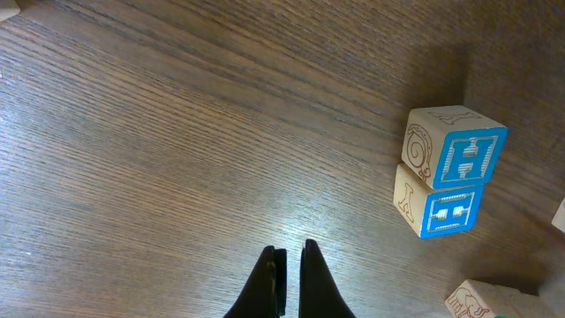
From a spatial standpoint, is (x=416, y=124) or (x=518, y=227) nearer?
(x=416, y=124)

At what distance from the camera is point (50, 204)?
5.75 inches

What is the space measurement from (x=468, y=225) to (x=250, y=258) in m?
0.126

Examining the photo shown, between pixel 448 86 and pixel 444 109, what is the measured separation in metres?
0.012

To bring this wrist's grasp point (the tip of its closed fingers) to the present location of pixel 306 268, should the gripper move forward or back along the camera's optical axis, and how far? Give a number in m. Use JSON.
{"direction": "back", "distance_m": 0.018}

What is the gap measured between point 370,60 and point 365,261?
0.440 ft

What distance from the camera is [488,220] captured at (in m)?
0.194

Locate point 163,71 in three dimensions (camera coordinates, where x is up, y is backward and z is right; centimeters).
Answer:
(3.8, -12.3, -5.2)

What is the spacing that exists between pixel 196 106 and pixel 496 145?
13.7cm

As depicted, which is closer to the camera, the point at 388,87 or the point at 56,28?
the point at 56,28

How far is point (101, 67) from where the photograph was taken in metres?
0.120

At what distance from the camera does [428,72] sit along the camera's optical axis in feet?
0.457

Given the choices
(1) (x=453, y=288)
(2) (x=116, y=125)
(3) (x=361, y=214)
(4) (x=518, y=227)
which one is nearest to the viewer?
(2) (x=116, y=125)

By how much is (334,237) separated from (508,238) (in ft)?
0.441

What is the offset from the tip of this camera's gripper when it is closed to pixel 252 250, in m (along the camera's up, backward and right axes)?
(-0.023, -0.084, -0.019)

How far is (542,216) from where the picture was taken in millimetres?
200

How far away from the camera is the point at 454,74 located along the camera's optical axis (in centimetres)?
14.2

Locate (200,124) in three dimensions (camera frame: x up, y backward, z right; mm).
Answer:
(17, -137, -39)

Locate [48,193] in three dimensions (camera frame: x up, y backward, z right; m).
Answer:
(-0.017, -0.143, -0.118)

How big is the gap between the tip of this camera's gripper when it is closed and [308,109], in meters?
0.075

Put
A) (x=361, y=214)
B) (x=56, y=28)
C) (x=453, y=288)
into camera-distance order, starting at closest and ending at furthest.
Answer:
(x=56, y=28), (x=361, y=214), (x=453, y=288)

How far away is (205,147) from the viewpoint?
0.143 metres

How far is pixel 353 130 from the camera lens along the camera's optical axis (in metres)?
0.149

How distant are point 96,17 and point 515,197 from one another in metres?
0.252

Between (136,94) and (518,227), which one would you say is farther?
(518,227)

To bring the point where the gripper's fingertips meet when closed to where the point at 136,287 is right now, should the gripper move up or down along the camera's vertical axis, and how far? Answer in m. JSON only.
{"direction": "down", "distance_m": 0.048}

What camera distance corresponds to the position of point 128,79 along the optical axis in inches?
4.84
